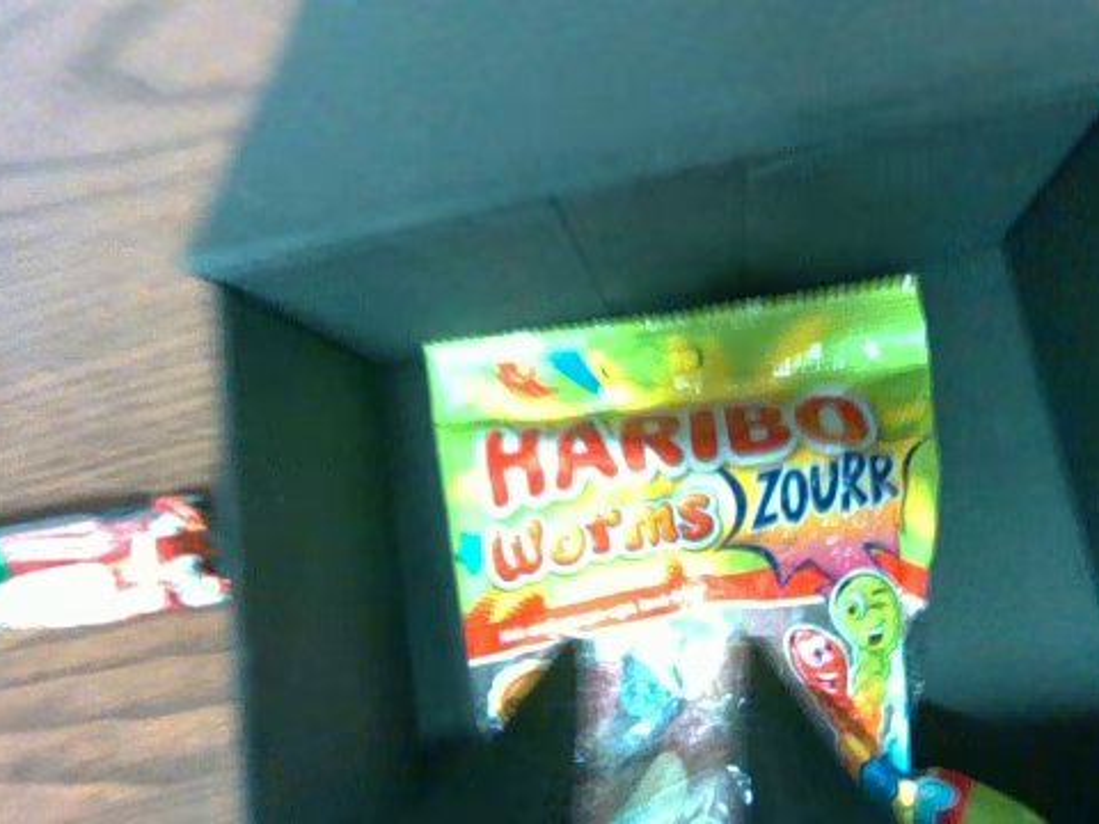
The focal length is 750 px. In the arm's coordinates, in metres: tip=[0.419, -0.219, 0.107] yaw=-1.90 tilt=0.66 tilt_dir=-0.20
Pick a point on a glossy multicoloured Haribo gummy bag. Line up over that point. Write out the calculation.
Glossy multicoloured Haribo gummy bag: pixel (692, 458)
Spot straight below the gripper: (688, 624)
Error right in the picture ≈ 0.001 m
Error up in the picture ≈ 0.040 m
Picture right, in the arm's axes = (cos(yaw), sin(yaw)) = (cos(-1.90), sin(-1.90)) = (-0.323, -0.946)
Picture up, in the arm's axes = (-sin(yaw), cos(yaw)) = (0.946, -0.323)
Move = error right * picture right + error up * picture up = 0.001 * (-0.323, -0.946) + 0.040 * (0.946, -0.323) = (0.038, -0.014) m
Target = tip + move = (0.419, -0.219) + (0.038, -0.014) = (0.457, -0.233) m
Distance to move = sqrt(0.038^2 + (-0.014)^2) = 0.040 m
Lined up already (within 0.02 m)? 0.040 >= 0.02, so no
